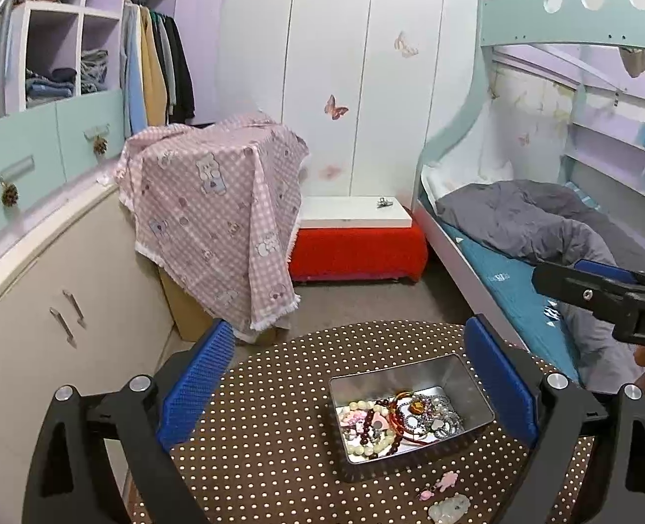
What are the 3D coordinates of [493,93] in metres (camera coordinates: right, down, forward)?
(0.967, -0.953, 1.358)

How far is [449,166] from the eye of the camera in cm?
158.1

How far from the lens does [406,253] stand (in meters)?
1.500

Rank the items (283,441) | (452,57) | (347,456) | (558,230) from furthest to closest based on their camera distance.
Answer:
1. (452,57)
2. (558,230)
3. (283,441)
4. (347,456)

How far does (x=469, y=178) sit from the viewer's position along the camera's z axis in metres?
1.563

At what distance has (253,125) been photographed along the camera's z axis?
45.82 inches

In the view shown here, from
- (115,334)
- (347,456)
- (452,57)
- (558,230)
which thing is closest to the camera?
(347,456)

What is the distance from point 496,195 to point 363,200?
712 mm

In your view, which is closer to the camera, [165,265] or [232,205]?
[232,205]

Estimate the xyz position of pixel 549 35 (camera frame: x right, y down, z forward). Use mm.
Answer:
(864, -860, 682)

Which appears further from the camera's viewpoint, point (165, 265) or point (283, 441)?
point (165, 265)

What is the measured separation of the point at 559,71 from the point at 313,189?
1770mm

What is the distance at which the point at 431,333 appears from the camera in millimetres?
408

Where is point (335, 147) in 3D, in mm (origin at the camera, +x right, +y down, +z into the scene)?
(64, -601, 1539)

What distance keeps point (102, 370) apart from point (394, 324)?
81.0 centimetres

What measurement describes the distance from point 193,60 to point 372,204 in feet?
3.933

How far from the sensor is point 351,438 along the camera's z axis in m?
0.277

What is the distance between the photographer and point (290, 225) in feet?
4.423

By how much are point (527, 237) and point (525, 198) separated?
15.14 inches

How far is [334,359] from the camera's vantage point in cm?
37.9

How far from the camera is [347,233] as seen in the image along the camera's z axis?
142.2 cm

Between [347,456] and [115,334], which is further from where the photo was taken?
[115,334]

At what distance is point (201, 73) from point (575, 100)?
2.302 meters
